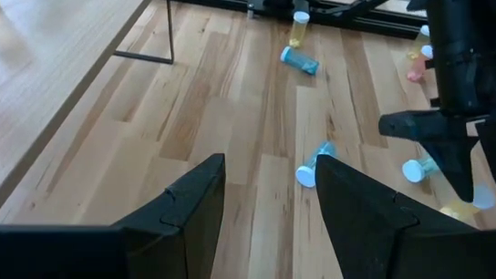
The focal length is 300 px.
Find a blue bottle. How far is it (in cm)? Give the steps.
Position in the image: (296, 59)
Endpoints: (282, 52), (317, 68)
Size in the image = √((317 - 282)² + (68 - 52)²) = 38 px
True size ≈ 6.4 cm
Distance from the camera = focal length · true size / size in the image = 300 · 6.4 / 38 = 50.5 cm
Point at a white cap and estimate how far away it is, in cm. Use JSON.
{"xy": [304, 172], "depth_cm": 34.9}
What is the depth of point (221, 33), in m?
0.55
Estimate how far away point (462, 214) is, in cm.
32.4
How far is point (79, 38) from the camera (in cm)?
26.7
